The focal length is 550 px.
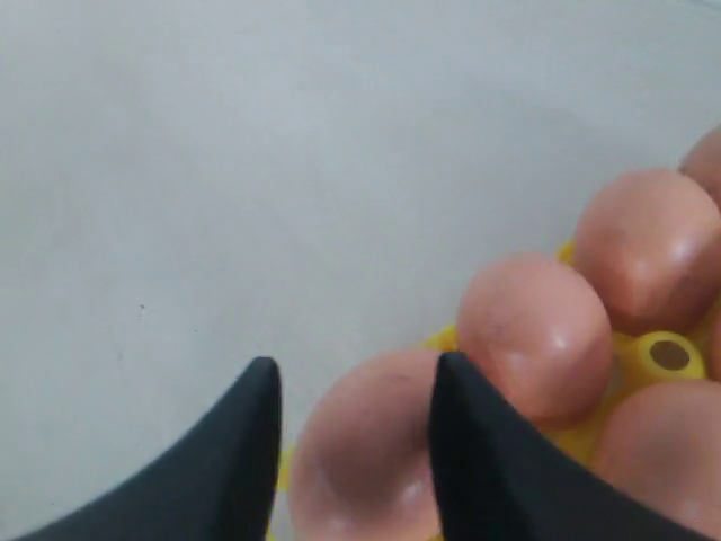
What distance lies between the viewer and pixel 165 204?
31.7cm

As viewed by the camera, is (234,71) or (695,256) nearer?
(695,256)

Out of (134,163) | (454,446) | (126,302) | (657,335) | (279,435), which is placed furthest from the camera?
(134,163)

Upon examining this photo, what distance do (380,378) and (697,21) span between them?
13.27 inches

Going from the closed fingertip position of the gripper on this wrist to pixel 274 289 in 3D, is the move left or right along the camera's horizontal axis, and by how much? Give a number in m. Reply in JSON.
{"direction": "left", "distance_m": 0.039}

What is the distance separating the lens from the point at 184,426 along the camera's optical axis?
0.728 feet

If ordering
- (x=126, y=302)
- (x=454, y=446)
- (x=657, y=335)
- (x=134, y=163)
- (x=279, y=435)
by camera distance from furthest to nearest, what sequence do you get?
(x=134, y=163)
(x=126, y=302)
(x=657, y=335)
(x=279, y=435)
(x=454, y=446)

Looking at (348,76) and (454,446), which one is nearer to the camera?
(454,446)

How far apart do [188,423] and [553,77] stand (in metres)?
0.278

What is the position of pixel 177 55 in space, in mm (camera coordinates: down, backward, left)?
(-149, -433, 140)

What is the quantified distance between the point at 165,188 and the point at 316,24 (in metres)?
0.191

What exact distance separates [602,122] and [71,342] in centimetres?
29.1

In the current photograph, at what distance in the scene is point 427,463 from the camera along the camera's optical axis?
0.126 meters

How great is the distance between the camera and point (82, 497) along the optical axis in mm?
210

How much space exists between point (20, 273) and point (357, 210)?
182 mm

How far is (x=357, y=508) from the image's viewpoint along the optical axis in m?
0.124

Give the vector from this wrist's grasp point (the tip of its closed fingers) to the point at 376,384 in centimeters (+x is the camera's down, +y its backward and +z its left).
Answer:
(0.3, -2.0, -0.5)

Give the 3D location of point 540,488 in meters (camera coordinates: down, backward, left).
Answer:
(0.031, -0.072, -0.023)

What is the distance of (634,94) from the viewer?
31.3cm

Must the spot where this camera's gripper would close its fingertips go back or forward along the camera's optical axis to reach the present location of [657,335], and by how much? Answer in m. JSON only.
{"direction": "forward", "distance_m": 0.030}

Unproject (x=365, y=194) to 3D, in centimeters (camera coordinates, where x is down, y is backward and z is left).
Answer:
(-2.9, -29.5, -0.4)

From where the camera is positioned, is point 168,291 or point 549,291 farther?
point 168,291

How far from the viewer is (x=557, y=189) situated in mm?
275

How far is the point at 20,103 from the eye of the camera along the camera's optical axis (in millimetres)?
422

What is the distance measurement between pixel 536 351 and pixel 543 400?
0.48 inches

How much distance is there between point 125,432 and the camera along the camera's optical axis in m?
0.225

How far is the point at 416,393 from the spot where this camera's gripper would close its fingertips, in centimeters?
2.1
